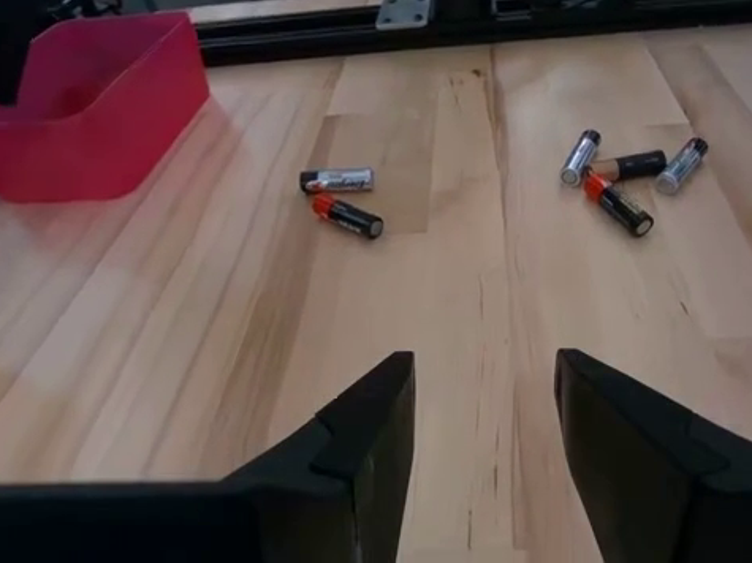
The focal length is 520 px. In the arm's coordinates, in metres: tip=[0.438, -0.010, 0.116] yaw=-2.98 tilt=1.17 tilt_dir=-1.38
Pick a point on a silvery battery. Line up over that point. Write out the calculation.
Silvery battery: pixel (317, 181)
Going straight down, the gripper lands at: (496, 560)
Offset right in the picture ≈ -0.100 m
Offset up in the picture ≈ 0.228 m
Picture right, in the arm's axes = (cos(yaw), sin(yaw)) = (cos(-2.98), sin(-2.98)) = (-0.987, -0.161)
Picture up, in the arm's axes = (-sin(yaw), cos(yaw)) = (0.161, -0.987)
Move = offset right * picture right + offset up * picture up = -0.100 * (-0.987, -0.161) + 0.228 * (0.161, -0.987) = (0.135, -0.209) m
Goal = tip + move = (0.438, -0.010) + (0.135, -0.209) = (0.573, -0.219) m
Distance to move = sqrt(0.135^2 + (-0.209)^2) = 0.249 m
Lined up before moving (within 0.02 m)? 0.249 >= 0.02, so no
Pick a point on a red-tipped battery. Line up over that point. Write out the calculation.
Red-tipped battery: pixel (334, 209)
Going straight down, the gripper lands at: (496, 560)
Offset right in the picture ≈ -0.084 m
Offset up in the picture ≈ 0.196 m
Picture right, in the arm's axes = (cos(yaw), sin(yaw)) = (cos(-2.98), sin(-2.98)) = (-0.987, -0.161)
Picture up, in the arm's axes = (-sin(yaw), cos(yaw)) = (0.161, -0.987)
Move = offset right * picture right + offset up * picture up = -0.084 * (-0.987, -0.161) + 0.196 * (0.161, -0.987) = (0.114, -0.180) m
Goal = tip + move = (0.438, -0.010) + (0.114, -0.180) = (0.552, -0.190) m
Distance to move = sqrt(0.114^2 + (-0.180)^2) = 0.213 m
Lined up before moving (within 0.02 m)? 0.213 >= 0.02, so no
